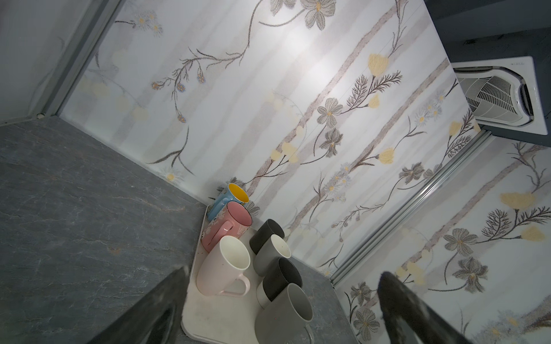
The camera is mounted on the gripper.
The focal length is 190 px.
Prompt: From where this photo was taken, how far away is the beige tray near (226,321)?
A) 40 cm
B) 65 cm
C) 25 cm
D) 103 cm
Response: A)

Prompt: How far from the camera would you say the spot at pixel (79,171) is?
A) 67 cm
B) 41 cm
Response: B)

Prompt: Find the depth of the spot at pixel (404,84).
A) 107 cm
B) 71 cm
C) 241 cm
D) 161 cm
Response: B)

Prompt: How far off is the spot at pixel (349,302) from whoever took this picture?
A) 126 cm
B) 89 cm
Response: B)

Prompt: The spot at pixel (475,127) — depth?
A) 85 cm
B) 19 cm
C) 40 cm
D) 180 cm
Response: A)

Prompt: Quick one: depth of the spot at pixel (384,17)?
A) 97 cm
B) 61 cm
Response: B)

